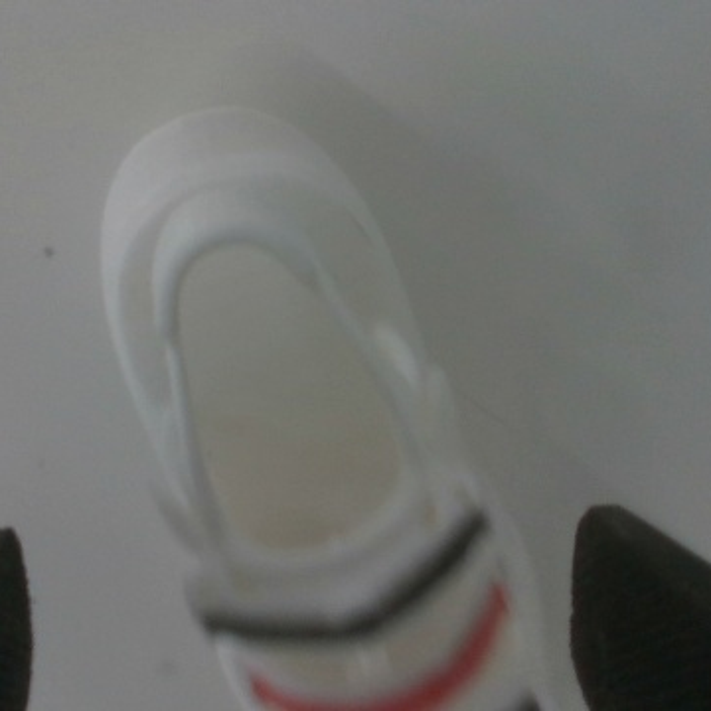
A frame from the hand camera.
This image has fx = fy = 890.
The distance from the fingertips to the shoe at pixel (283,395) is 5 cm.
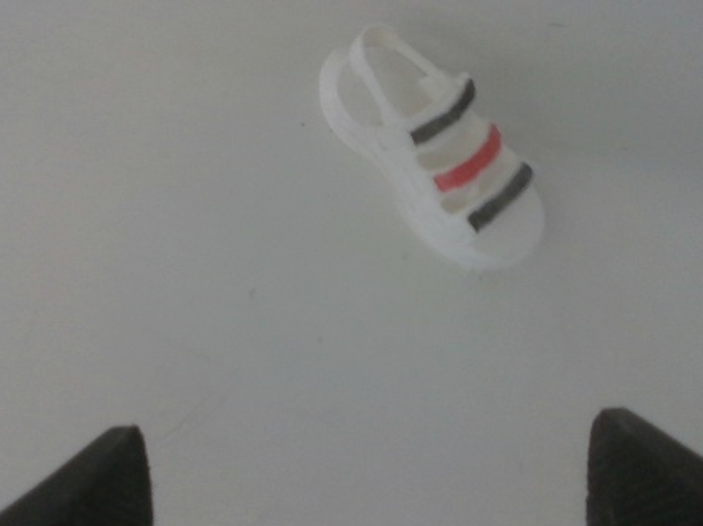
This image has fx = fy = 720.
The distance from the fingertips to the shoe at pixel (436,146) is 21 cm.
